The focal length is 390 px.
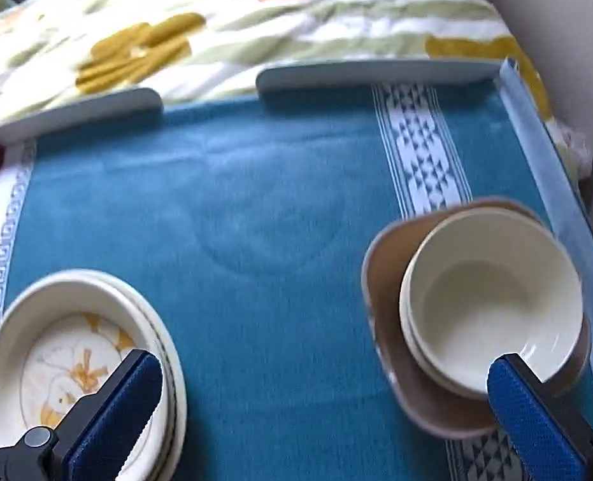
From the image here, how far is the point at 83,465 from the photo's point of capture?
65 millimetres

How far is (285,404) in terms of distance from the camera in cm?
26.5

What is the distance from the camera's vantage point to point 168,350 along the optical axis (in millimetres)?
248

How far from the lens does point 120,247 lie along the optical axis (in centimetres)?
32.5

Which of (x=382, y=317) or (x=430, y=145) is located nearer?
(x=382, y=317)

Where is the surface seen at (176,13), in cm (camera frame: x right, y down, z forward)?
(-28.0, -51.2, 75.4)

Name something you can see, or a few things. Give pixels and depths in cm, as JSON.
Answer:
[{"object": "teal-clothed table", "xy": [262, 237], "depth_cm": 32.2}, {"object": "brown handled dish", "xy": [390, 364], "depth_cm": 21.4}, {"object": "flowered quilt", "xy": [230, 14], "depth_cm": 74.0}]

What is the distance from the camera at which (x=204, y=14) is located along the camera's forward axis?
0.749 metres

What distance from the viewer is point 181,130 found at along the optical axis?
374mm

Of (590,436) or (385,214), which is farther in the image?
(385,214)

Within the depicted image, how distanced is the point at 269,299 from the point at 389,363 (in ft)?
0.380

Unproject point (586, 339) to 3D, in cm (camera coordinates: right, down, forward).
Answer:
(19.0, 6.6, 20.2)

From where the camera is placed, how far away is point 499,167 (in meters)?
0.338

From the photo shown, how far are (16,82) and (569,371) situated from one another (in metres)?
1.122

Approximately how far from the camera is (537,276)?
224 mm

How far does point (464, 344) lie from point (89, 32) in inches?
39.56

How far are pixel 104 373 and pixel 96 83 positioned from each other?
65.1 centimetres

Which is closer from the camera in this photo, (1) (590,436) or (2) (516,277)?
(1) (590,436)
